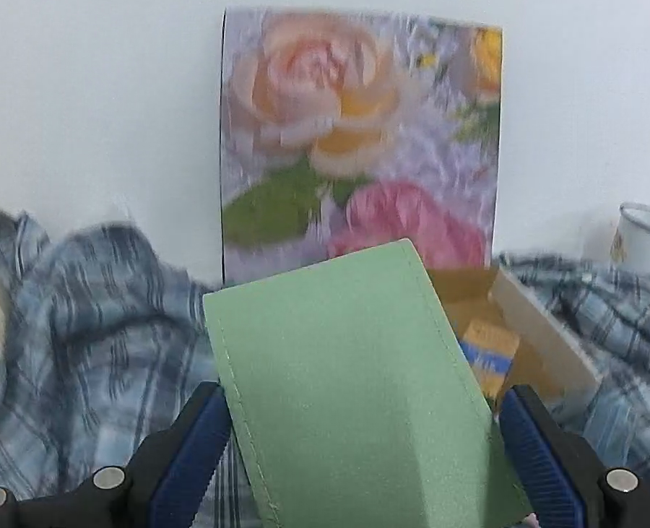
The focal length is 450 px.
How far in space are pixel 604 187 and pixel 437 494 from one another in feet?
2.04

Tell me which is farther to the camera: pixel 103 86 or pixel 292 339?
pixel 103 86

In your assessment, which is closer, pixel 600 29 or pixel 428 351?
pixel 428 351

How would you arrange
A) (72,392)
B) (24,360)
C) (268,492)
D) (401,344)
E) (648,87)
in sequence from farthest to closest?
(648,87)
(72,392)
(24,360)
(401,344)
(268,492)

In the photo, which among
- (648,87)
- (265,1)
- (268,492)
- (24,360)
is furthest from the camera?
(648,87)

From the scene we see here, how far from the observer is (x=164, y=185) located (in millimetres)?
467

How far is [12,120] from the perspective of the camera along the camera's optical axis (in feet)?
1.30

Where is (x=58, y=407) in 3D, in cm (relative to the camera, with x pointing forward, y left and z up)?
(27.8, 20.3, -10.6)

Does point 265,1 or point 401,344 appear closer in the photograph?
point 401,344

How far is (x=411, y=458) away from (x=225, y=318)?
0.206 ft

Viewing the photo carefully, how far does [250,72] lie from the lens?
405 millimetres

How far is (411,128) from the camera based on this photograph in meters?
0.43

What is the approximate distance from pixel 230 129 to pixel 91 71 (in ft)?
0.58

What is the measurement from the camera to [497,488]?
0.319 feet

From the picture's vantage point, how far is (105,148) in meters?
0.44

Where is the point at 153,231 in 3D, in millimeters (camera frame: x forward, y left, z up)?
(491, 201, 38)

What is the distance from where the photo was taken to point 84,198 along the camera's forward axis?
45.6 cm

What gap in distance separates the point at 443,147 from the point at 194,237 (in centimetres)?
29.5

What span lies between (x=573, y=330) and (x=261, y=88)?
1.309ft

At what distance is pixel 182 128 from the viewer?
1.452 ft

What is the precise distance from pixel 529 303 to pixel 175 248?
39.2 cm

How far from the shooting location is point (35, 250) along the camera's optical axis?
1.234 feet

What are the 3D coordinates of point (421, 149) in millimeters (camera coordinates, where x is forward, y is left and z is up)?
(439, -98, 119)
